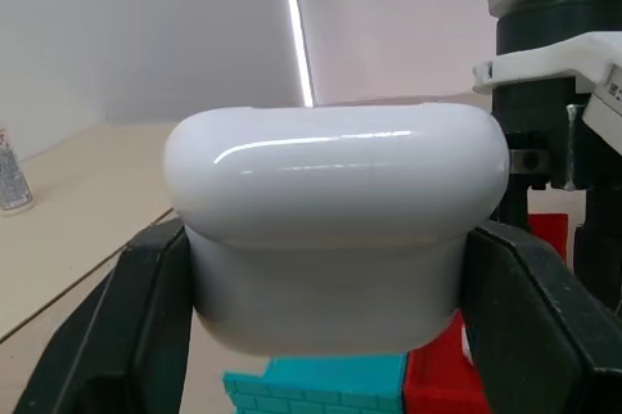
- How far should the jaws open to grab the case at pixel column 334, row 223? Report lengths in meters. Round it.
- 0.05 m
